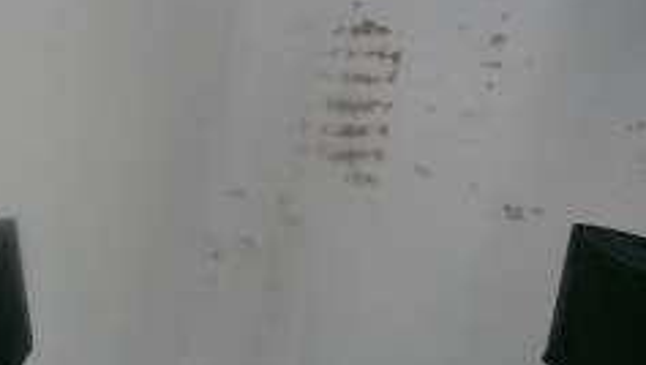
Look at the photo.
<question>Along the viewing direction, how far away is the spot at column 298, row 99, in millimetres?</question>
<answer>277 millimetres.</answer>
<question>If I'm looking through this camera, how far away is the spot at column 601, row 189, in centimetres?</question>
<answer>27.6 centimetres.</answer>
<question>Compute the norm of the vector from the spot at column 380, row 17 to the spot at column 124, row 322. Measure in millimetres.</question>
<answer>192 millimetres.</answer>
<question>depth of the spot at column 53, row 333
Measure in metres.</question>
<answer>0.292 metres.</answer>
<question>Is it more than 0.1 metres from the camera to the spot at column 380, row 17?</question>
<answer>Yes.</answer>
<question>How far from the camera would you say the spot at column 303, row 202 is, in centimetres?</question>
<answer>28.1 centimetres.</answer>
